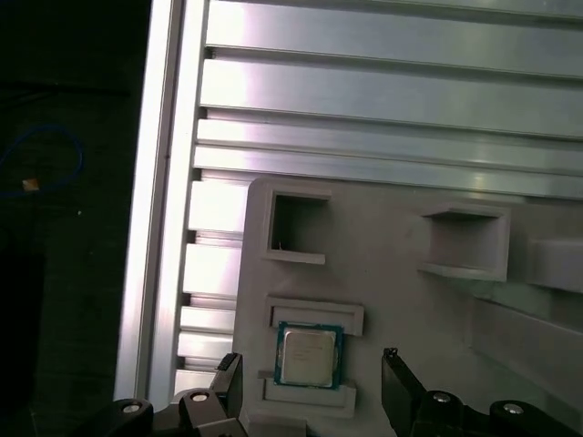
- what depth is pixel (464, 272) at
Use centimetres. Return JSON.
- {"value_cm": 18.3}
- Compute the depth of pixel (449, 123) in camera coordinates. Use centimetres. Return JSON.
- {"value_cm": 23.2}
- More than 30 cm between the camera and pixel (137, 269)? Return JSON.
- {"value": false}
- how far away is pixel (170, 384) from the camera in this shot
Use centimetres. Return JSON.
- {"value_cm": 22.7}
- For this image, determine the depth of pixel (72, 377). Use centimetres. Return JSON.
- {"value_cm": 106.3}
